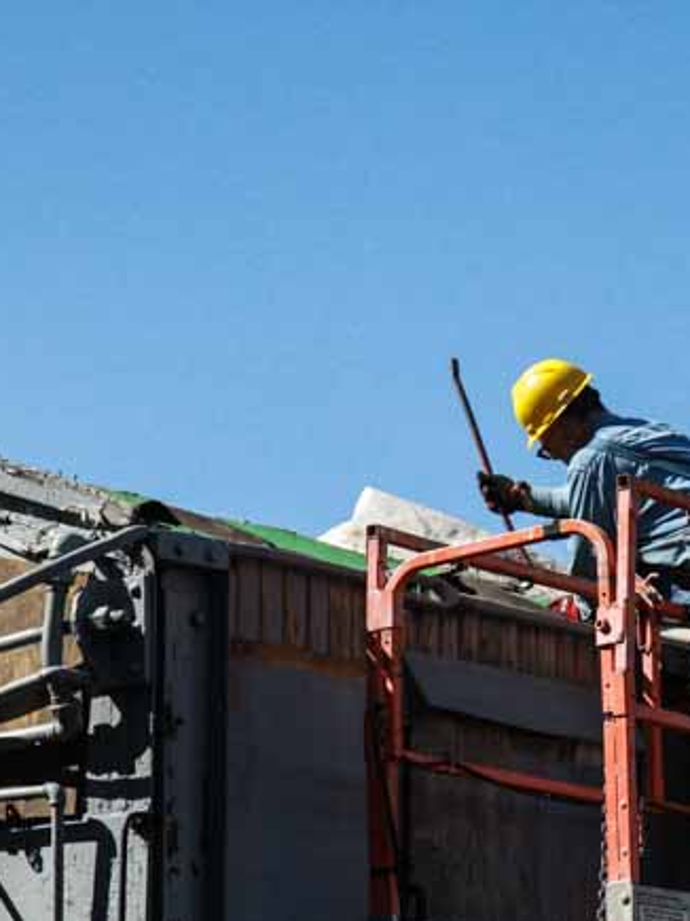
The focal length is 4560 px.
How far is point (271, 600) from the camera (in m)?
16.35
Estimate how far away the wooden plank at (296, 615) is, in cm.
1652.0
